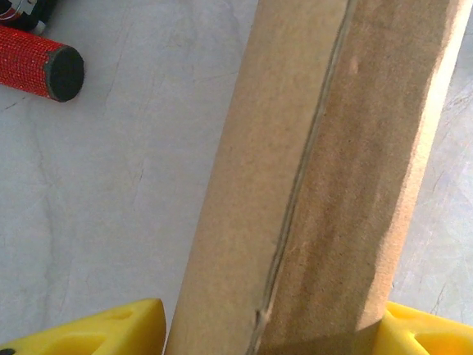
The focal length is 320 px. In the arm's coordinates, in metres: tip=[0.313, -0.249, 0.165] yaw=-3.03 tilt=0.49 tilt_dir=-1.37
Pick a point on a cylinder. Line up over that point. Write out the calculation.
Cylinder: at (37, 65)
Spot straight below the gripper: (258, 316)
Offset right in the picture ≈ -0.146 m
Offset up in the picture ≈ 0.124 m
Picture right, in the arm's axes = (cos(yaw), sin(yaw)) = (cos(-3.03), sin(-3.03)) = (-0.994, -0.111)
Picture up, in the arm's axes = (-sin(yaw), cos(yaw)) = (0.111, -0.994)
Move = offset right · picture right + offset up · picture up = -0.146 · (-0.994, -0.111) + 0.124 · (0.111, -0.994) = (0.159, -0.107) m
Target = tip + move = (0.313, -0.249) + (0.159, -0.107) = (0.472, -0.356) m
Length of the move = √(0.159² + (-0.107)²) = 0.192 m
Already lined up (within 0.02 m)? 0.192 ≥ 0.02, so no
